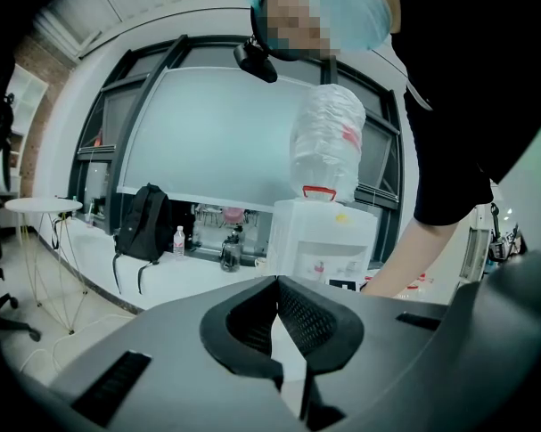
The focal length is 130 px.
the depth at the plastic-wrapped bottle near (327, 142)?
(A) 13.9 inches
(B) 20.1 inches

(A)

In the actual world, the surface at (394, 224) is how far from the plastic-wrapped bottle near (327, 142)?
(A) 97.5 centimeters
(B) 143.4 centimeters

(B)

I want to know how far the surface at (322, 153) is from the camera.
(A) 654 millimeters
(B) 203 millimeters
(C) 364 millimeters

(C)

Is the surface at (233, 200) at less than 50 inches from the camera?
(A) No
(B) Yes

(B)

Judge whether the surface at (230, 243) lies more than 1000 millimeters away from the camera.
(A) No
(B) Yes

(A)

